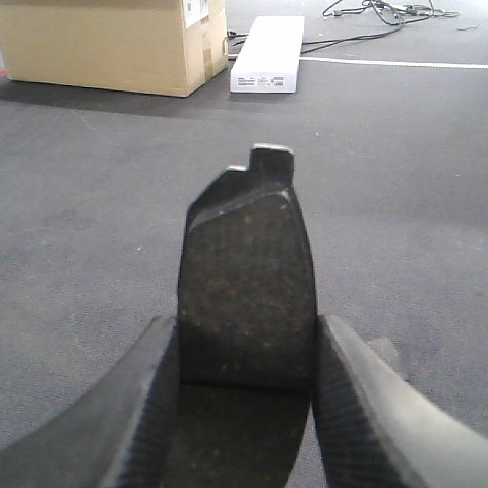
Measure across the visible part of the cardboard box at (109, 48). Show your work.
Physical size: about 50.5 cm
Endpoints: (1, 48), (226, 48)
Apparent size = 226 - 1 = 225 px
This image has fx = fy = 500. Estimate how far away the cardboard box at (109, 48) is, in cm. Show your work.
Distance = focal length * physical size / apparent size = 500 * 50.5 / 225 = 112.2 cm
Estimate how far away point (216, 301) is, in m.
0.120
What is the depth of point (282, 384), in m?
0.121
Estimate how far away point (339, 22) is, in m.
1.666
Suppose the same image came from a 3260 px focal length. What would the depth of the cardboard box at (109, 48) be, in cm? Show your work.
Distance = focal length * physical size / apparent size = 3260 * 50.5 / 225 = 731.7 cm
